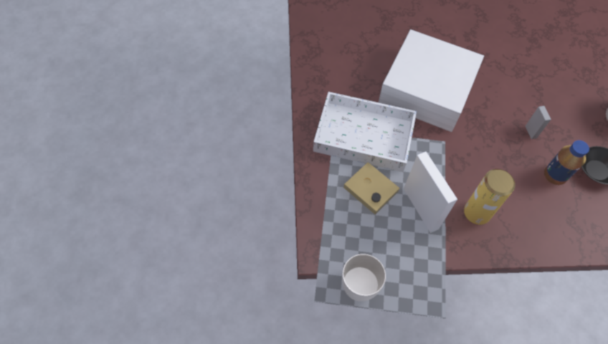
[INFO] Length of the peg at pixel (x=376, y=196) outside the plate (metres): 0.008m
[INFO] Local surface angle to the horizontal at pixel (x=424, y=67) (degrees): 0°
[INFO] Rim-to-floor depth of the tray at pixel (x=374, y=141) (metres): 0.033m
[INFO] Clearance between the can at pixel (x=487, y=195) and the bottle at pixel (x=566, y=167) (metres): 0.145m
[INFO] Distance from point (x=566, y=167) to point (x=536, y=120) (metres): 0.125m
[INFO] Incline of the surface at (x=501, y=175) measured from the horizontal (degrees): 0°
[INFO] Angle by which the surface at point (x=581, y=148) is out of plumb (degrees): 90°
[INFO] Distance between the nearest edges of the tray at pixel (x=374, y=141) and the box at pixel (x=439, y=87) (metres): 0.011m
